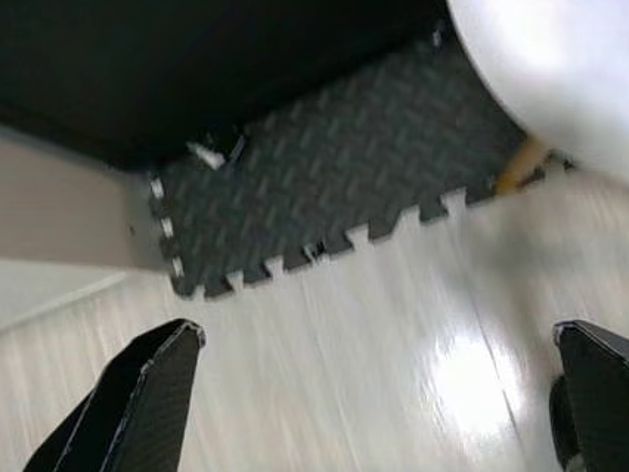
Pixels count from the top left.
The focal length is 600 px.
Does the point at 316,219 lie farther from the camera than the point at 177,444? Yes.
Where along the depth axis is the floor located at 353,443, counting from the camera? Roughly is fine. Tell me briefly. Its depth is about 66 cm.
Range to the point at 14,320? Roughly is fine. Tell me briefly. Approximately 67 cm.
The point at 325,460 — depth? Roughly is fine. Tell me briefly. Looks like 67 cm.
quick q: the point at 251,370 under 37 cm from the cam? No.
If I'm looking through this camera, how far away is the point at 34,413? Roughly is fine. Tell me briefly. It's roughly 75 cm from the lens.
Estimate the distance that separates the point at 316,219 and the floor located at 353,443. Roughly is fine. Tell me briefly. approx 25 cm
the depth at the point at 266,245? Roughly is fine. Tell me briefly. Maybe 69 cm.
